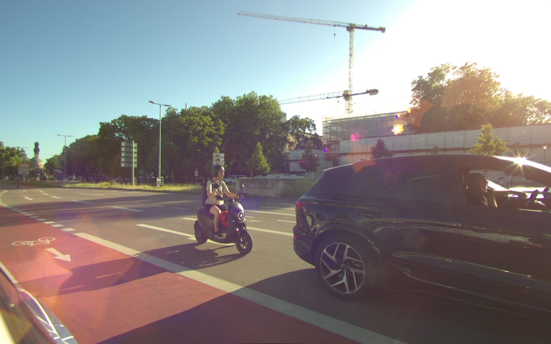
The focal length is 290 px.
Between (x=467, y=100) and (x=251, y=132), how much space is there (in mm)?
47933

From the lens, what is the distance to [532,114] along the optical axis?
55.0 m

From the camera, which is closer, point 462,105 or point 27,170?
point 462,105

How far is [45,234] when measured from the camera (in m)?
7.49

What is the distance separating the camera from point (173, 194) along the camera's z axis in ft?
72.5

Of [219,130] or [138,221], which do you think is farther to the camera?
[219,130]

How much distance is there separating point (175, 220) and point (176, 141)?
6223cm

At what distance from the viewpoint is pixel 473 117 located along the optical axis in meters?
52.9

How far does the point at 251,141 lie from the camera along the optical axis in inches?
2934

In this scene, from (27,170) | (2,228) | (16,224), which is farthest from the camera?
(27,170)

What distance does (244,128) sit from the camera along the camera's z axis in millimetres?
74576

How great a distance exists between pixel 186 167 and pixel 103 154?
25.2 meters

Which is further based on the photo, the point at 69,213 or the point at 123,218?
the point at 69,213

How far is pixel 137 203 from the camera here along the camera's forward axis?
15.9 meters

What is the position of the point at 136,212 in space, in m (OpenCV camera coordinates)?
(-5.63, 1.67, 11.94)

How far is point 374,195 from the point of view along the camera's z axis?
10.8 ft

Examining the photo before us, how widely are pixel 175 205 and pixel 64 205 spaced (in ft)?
19.6

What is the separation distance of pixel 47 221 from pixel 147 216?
10.2ft

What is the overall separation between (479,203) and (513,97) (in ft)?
229

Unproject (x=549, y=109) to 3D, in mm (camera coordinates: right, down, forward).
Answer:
(49504, -10749, 50983)

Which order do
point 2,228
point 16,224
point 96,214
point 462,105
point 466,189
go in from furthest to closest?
point 462,105 > point 96,214 > point 16,224 > point 2,228 > point 466,189

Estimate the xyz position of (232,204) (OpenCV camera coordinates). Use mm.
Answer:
(-732, 616, 5479)

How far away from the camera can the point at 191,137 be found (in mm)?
62637
